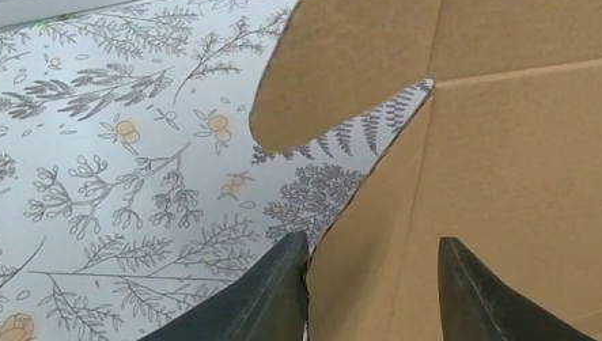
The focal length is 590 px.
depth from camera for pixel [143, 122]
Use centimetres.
39.6
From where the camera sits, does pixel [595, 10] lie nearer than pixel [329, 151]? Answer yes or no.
Yes
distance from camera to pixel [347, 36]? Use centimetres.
12.1
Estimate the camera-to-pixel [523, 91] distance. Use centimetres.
15.6
